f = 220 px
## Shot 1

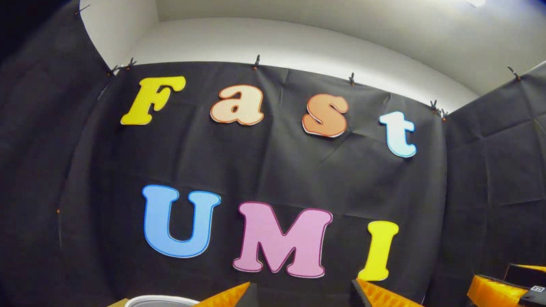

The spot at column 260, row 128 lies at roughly 838 mm from the camera.
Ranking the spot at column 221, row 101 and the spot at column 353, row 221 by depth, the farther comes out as the spot at column 221, row 101.
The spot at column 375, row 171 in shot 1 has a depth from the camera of 806 mm.
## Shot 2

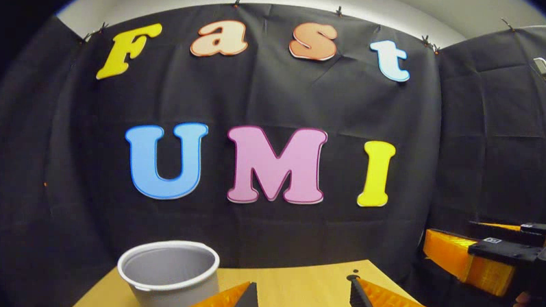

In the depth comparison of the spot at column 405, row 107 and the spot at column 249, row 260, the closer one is the spot at column 249, row 260.
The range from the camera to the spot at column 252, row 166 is 682 mm.
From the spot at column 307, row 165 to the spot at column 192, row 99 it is 461 mm.
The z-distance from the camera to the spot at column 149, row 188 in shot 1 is 716 mm.
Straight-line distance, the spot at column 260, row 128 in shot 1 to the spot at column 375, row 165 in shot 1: 484 mm.
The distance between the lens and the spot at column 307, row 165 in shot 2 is 701 mm.
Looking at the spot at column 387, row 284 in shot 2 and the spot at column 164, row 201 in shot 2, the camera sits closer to the spot at column 387, row 284 in shot 2.
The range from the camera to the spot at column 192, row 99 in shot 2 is 686 mm.
